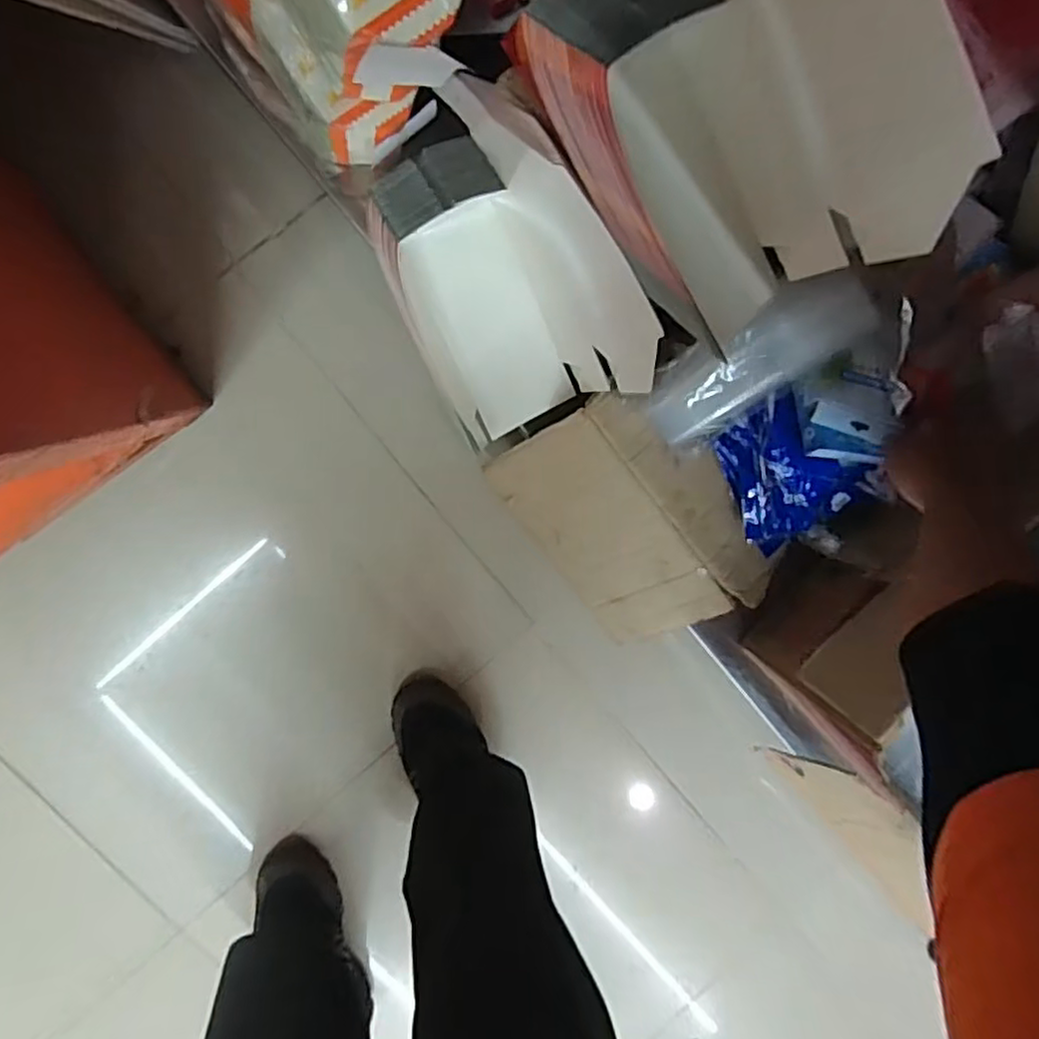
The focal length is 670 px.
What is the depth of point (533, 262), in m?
0.639
